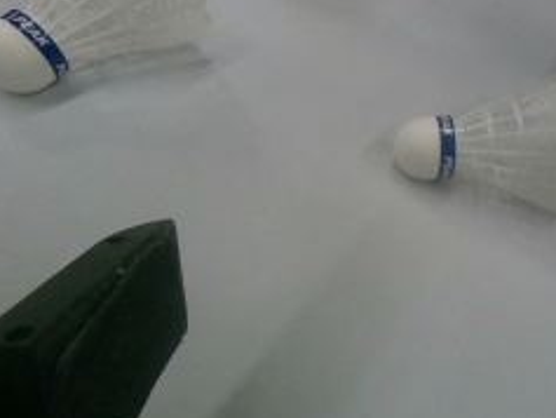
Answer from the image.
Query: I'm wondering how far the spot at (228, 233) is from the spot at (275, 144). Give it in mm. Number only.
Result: 49
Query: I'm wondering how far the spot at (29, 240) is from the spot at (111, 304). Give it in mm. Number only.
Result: 109
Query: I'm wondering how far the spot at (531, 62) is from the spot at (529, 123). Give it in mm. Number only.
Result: 138
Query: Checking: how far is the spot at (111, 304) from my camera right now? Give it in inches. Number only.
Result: 2.8
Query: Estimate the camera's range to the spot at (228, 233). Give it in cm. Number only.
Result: 17.8
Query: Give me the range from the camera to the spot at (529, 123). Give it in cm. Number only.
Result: 18.1
